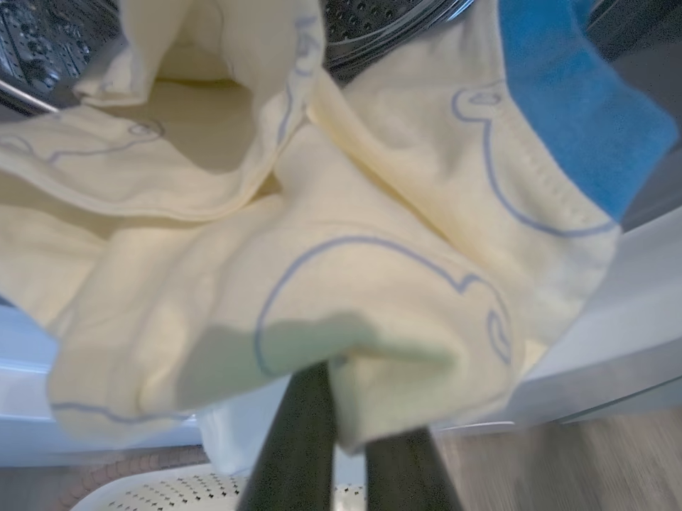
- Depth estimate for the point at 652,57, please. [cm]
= 9.3
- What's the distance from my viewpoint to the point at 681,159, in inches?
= 3.5
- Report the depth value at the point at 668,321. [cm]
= 14.4
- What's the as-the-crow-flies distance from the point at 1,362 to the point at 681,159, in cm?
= 27.0
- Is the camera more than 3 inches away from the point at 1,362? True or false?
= true
